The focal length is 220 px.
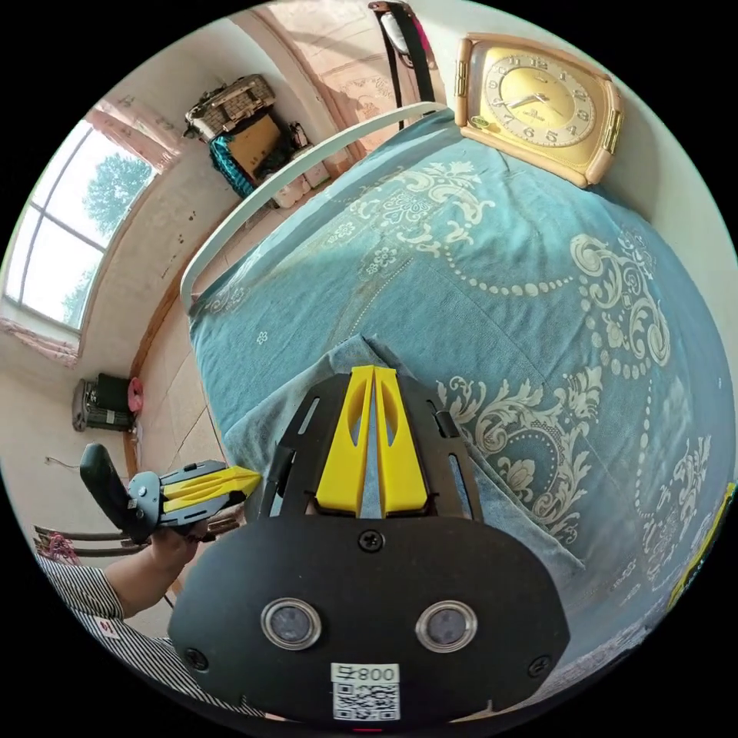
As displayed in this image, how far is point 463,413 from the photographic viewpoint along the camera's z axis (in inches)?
10.21

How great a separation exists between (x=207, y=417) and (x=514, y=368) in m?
1.85

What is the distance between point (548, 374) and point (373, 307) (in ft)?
0.91

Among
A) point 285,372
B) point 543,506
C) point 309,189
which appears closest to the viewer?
point 543,506

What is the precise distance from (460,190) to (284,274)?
0.42m

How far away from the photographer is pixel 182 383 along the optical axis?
5.152 feet

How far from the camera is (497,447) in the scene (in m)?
0.24

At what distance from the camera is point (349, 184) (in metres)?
0.43

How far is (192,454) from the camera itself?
4.469 ft

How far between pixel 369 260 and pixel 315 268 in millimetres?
112

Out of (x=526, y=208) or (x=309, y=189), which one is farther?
(x=309, y=189)

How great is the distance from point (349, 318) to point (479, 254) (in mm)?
239

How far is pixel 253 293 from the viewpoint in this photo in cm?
42.8

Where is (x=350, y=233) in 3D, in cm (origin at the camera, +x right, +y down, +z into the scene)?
(-4.2, -28.7, 38.2)

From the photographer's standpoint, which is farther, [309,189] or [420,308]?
[309,189]

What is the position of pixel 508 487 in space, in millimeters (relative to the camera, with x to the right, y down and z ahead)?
(176, 143, 220)

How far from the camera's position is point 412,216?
347 millimetres

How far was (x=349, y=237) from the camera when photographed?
38.1cm

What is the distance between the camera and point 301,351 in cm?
35.3

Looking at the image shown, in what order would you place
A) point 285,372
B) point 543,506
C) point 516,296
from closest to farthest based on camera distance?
1. point 543,506
2. point 516,296
3. point 285,372

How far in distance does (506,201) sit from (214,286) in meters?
0.74

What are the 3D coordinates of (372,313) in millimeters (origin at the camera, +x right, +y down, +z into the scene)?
(2, -96, 328)

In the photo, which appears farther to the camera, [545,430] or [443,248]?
[443,248]
